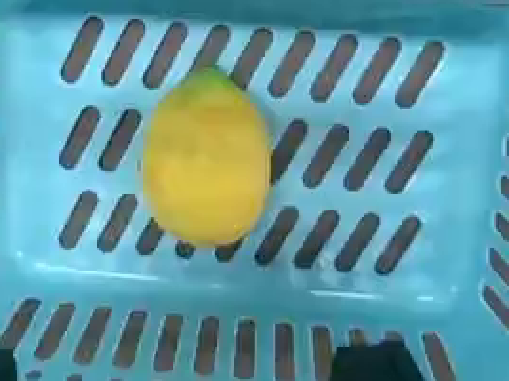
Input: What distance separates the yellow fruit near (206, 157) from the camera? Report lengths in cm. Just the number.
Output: 33.7
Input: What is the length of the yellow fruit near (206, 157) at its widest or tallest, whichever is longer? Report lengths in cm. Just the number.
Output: 8.6
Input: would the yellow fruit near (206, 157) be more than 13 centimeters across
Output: No
